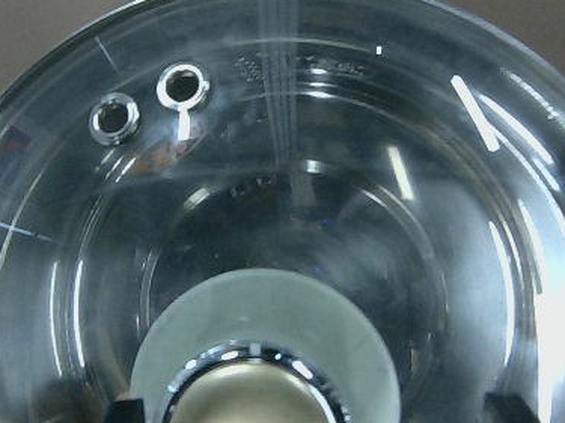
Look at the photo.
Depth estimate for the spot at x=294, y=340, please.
Depth: 16.9 centimetres.
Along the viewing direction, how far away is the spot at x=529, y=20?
Roughly 33.4 centimetres from the viewpoint.
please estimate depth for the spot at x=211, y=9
21.2 centimetres from the camera.
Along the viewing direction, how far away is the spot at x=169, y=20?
I'd estimate 21.4 centimetres.
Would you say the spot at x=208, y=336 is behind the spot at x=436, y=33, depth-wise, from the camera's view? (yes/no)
no
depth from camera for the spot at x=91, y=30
It's 21.1 centimetres away.
